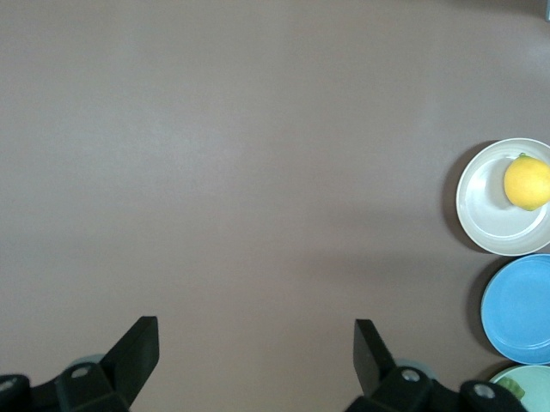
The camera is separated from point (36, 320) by 586 mm.
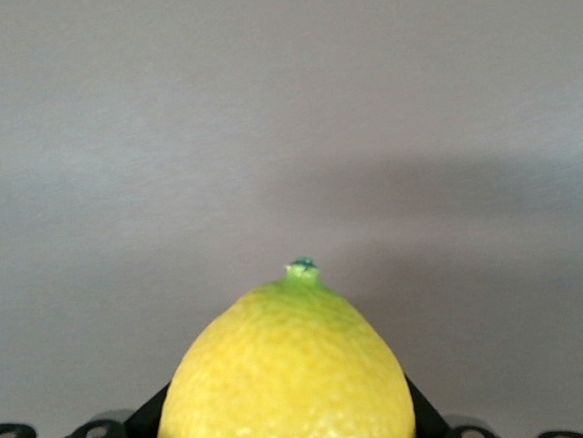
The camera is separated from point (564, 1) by 224 mm.
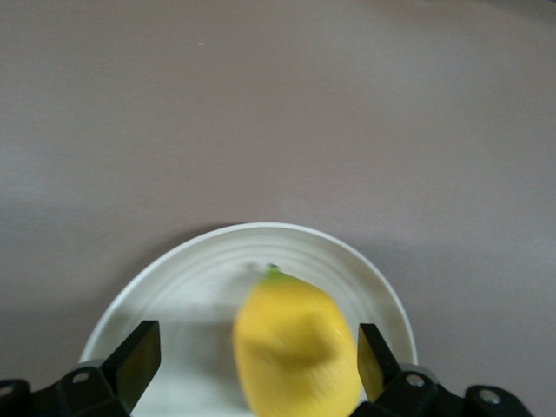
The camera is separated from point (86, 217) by 188 mm.
